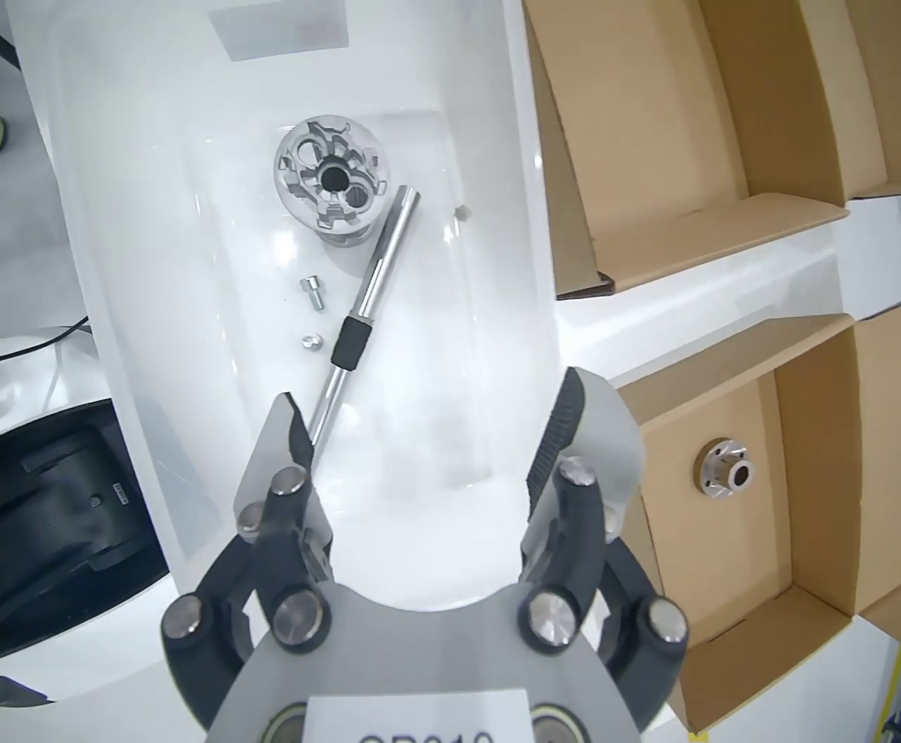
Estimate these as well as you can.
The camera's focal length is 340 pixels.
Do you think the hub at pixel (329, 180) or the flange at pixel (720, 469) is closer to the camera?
hub
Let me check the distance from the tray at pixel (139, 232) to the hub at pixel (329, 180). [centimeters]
13.7
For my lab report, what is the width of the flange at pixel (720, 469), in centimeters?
5.3
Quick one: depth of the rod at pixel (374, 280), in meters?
0.237
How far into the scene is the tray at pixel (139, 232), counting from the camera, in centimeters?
20.7
